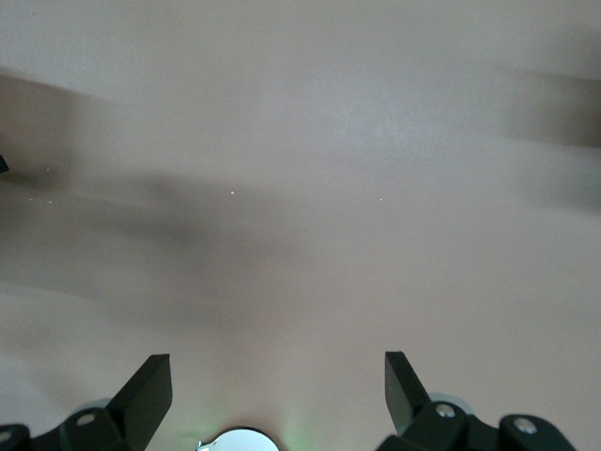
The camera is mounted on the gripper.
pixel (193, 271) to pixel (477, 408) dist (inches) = 23.2
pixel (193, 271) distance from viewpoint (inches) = 25.3
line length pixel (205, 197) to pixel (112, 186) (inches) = 6.3
